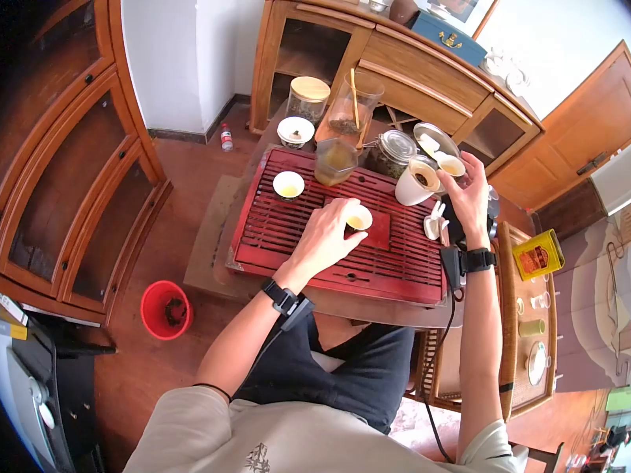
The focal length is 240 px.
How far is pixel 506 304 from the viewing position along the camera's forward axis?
0.587 metres

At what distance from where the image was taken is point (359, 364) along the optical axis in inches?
20.85

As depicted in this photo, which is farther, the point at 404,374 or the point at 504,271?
the point at 504,271

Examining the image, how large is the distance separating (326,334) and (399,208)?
0.714m

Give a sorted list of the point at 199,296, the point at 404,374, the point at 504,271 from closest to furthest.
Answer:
the point at 404,374
the point at 504,271
the point at 199,296

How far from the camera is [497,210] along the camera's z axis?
457 millimetres

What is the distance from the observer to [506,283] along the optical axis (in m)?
0.606

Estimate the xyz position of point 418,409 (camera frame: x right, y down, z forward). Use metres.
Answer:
(0.505, 0.881, 0.921)

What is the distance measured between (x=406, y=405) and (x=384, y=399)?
28.62 inches

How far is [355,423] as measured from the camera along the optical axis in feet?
1.109

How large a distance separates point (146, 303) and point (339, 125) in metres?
0.895

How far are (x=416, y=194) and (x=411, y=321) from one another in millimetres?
260

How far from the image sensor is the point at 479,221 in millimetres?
318

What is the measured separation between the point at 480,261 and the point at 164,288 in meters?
0.951

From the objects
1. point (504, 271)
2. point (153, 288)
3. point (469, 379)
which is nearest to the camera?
point (469, 379)

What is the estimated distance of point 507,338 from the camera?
20.63 inches

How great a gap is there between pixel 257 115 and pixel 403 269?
1081 mm

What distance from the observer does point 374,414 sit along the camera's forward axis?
0.422 metres

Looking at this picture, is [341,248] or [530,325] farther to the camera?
[530,325]

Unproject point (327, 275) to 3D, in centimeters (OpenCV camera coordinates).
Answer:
(2.1, 6.7, 40.7)

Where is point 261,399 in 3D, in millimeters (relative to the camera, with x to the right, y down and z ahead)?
(-114, 313, 385)

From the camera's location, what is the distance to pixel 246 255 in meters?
0.397
